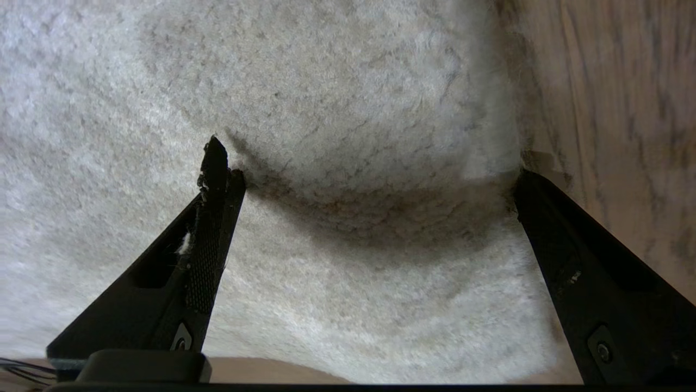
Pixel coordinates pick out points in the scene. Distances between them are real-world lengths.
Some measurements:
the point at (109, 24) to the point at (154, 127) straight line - 4 cm
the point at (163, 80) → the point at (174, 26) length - 2 cm
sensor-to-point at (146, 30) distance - 12 cm
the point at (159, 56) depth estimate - 12 cm
